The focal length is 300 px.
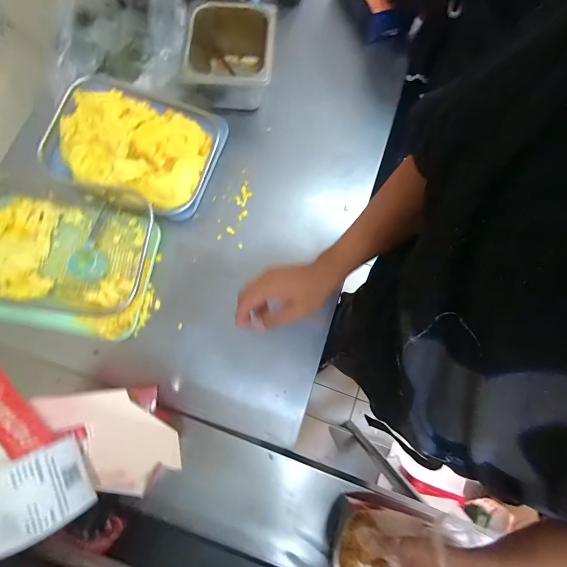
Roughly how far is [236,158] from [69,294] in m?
0.379

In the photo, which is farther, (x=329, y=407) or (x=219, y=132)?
(x=329, y=407)

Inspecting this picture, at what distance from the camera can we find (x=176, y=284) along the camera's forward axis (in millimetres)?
528

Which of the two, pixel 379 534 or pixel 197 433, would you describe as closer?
pixel 379 534

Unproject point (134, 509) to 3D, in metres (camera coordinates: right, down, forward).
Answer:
(-0.235, 0.358, 0.471)

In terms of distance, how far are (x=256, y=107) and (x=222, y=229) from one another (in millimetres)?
259

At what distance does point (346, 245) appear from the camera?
0.400 meters

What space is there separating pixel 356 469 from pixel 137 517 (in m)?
0.759

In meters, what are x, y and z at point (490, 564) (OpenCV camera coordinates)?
(0.233, 0.317, 0.335)

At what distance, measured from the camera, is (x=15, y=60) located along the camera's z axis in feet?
2.080

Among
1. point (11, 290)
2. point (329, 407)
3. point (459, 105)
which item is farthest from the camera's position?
point (329, 407)

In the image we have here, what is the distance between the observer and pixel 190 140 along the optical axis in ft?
1.720

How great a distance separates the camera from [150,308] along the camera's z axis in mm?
514

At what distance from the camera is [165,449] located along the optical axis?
37.9cm

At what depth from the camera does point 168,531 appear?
46.2 cm

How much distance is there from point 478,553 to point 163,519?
443 mm

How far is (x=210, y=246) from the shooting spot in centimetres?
54.4

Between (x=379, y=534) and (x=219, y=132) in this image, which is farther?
(x=219, y=132)

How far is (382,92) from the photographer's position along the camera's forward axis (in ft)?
2.122

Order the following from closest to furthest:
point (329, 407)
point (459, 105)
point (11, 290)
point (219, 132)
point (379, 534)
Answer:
point (379, 534) → point (11, 290) → point (219, 132) → point (459, 105) → point (329, 407)

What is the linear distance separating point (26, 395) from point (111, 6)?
0.729 meters

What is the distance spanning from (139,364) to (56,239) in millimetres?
266

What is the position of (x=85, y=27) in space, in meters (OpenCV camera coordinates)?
(-0.396, -0.511, 0.594)
